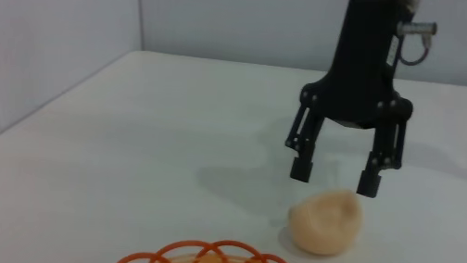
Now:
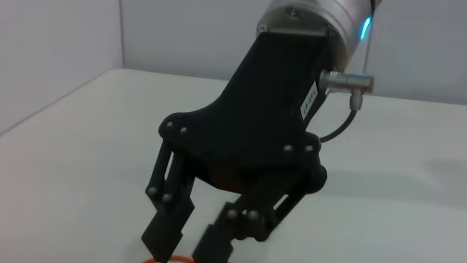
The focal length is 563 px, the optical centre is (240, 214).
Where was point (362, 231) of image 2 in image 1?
[377, 212]
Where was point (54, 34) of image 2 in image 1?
[76, 17]
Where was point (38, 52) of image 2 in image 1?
[61, 35]
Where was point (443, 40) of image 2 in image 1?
[462, 22]
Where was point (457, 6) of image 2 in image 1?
out of view
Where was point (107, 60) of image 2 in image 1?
[128, 42]
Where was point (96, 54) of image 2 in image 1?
[117, 36]
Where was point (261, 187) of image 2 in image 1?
moved
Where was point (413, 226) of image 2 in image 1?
[428, 208]
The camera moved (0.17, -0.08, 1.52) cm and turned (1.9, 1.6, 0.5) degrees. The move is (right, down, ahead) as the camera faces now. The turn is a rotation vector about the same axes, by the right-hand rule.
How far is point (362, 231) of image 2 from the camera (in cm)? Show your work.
Same point in image 1: (377, 212)
Lens distortion: small
Without the rotation = (377, 212) rotated by (-1.9, -1.6, -0.5) degrees = (361, 230)
Parallax in x = 361 − 362 = -1 px, too small to triangulate
Depth ≈ 52.8 cm
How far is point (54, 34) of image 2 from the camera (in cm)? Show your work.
Same point in image 1: (76, 17)
Lens distortion: small
Without the rotation = (76, 17) rotated by (-1.9, -1.6, -0.5) degrees = (59, 38)
Parallax in x = 59 − 54 = 5 px, too small to triangulate
Depth ≈ 71.8 cm
